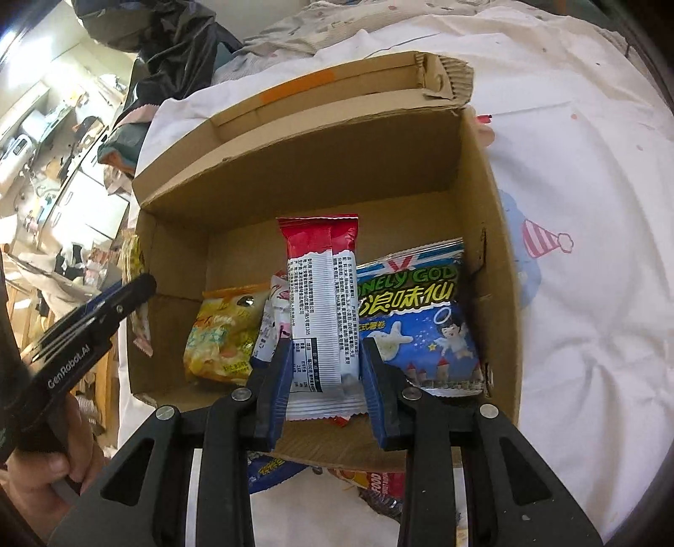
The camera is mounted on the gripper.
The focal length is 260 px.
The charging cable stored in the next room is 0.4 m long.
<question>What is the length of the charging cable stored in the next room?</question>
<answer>The charging cable is 0.4 m long.</answer>
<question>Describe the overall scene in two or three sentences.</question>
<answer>An open cardboard box with several colourful snack packets sits on a white sheet. Dark gripper jaws reach in from the bottom of the view, and a hand holds another gripper at the left. A cluttered room is visible in the background at the upper left.</answer>
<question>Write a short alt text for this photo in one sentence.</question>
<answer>A gripper holds a packaged item over an open cardboard box of snacks.</answer>
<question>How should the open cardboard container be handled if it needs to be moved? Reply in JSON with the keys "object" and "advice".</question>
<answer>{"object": "open cardboard box", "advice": "Keep it upright and support it from underneath so that nothing inside falls out."}</answer>
<question>From the camera, how far is pixel (131, 252)?</question>
<answer>6 inches</answer>
<question>Work out how far the yellow chip bag seen at (223, 337) is from the camera's viewpoint.</question>
<answer>8 inches</answer>
<question>How far does the camera sit from the red-and-white snack bar seen at (322, 312)?</question>
<answer>5 inches</answer>
